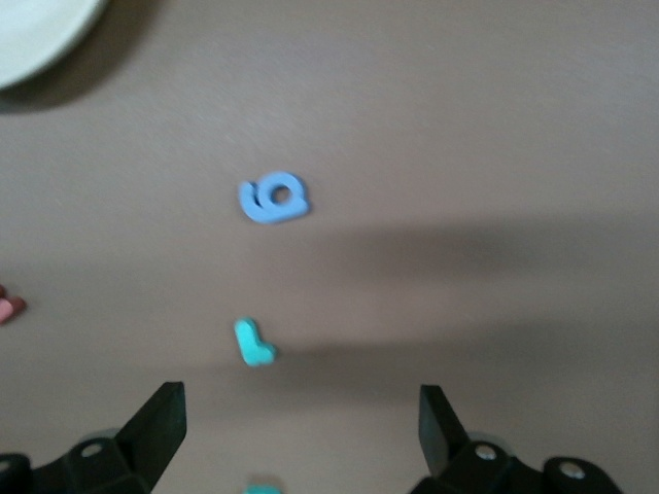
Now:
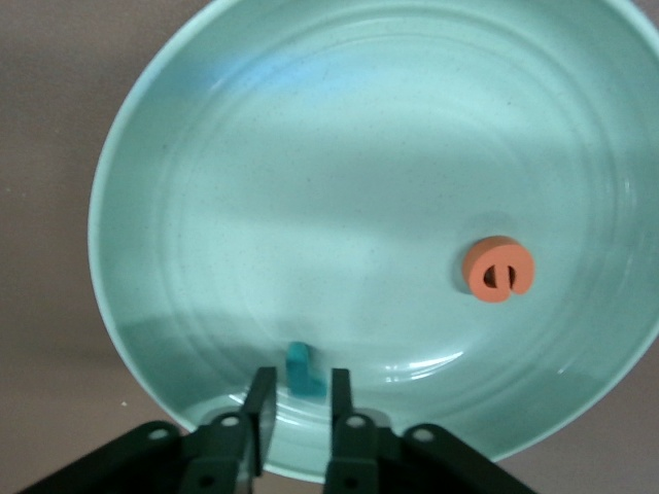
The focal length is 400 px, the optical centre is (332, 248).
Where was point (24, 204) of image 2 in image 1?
[641, 421]
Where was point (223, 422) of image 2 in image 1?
on the gripper
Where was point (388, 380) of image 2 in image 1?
out of view
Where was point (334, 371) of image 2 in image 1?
on the gripper
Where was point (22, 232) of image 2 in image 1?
[637, 440]
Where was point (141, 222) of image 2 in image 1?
out of view
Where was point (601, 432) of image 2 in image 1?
out of view
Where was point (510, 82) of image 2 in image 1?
out of view
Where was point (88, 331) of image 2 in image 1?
out of view
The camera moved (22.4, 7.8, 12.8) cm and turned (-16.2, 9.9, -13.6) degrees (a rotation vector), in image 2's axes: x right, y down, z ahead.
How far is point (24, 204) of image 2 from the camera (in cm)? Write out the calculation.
Match in image 1: (641, 421)
Lens distortion: small
Corrected for the turn = (641, 421) rotated by (16.2, -9.9, 13.6) degrees = (495, 336)
Shift in x = 495 - 24 = 471 px
Pixels from centre = 495 - 332 = 163 px
Depth = (focal length * move right - pixels from centre * move ahead) / shift = (400 * 22.4 - 163 * 12.8) / 471 = (8960 - 2086.4) / 471 = 6873.6 / 471 = 14.6 cm
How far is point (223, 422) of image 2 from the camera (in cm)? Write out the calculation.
Match in image 1: it moves with the camera, so can't triangulate
Depth ~ 11.6 cm
